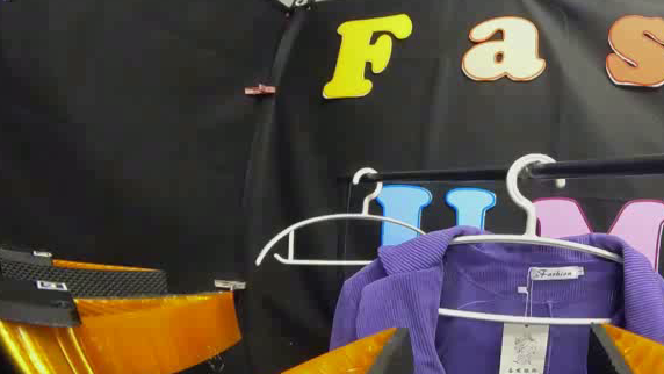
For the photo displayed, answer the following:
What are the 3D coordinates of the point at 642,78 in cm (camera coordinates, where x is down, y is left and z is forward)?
(-31.1, -73.7, 63.6)

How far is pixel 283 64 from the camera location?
4.020 feet

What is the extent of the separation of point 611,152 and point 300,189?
850mm

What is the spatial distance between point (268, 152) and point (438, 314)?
90.8cm

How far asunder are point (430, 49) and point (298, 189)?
593 mm

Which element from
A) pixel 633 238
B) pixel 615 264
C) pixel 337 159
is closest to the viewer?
pixel 615 264

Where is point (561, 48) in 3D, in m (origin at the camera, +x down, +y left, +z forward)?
(-0.420, -0.567, 0.766)

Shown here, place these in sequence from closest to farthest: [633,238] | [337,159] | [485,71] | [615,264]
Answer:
[615,264], [633,238], [485,71], [337,159]

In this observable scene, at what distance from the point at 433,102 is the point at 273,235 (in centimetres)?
64.7

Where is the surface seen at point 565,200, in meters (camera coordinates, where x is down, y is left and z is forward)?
(0.041, -0.509, 0.700)

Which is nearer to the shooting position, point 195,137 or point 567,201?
point 567,201

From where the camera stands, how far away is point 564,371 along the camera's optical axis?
28.9 centimetres

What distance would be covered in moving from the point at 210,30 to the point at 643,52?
1301 millimetres

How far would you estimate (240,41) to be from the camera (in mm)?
1113

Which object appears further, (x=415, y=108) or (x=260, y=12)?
(x=260, y=12)

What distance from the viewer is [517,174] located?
12.82 inches

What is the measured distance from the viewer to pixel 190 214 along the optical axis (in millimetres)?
1093

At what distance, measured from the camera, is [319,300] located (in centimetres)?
111.8

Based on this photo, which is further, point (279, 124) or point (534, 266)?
point (279, 124)

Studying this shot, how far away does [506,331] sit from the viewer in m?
0.33

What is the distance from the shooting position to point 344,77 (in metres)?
1.09

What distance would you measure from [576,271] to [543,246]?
0.04m

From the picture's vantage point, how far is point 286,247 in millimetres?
1121
